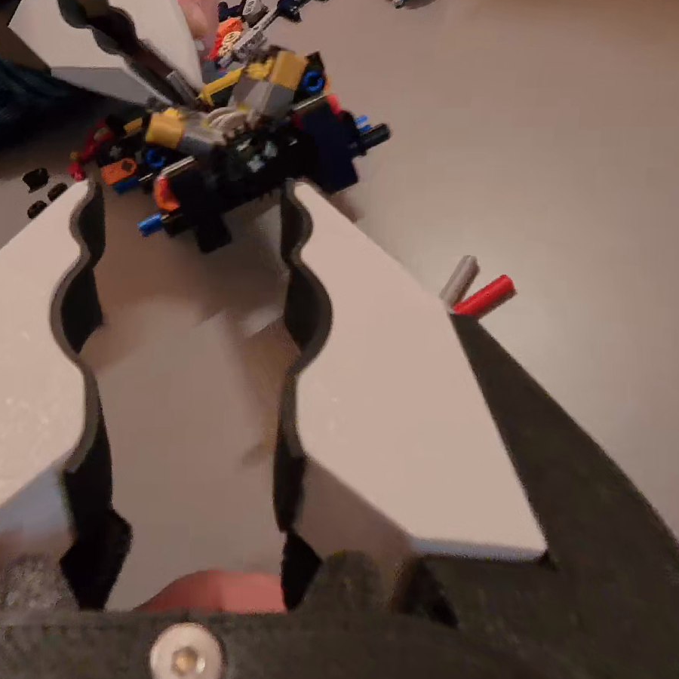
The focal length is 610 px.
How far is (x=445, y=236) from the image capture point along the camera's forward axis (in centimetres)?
21.6

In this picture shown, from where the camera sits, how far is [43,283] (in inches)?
3.50

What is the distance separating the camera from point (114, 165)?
31.0 cm

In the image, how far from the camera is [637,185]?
0.203 meters

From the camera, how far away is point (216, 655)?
55 millimetres

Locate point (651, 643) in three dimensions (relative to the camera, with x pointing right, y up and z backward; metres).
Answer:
(0.026, -0.026, -0.068)

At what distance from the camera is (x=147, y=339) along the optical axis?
237 mm

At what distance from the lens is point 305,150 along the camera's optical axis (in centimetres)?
14.5

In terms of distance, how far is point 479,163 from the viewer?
22.8cm

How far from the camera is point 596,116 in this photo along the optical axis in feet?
0.728
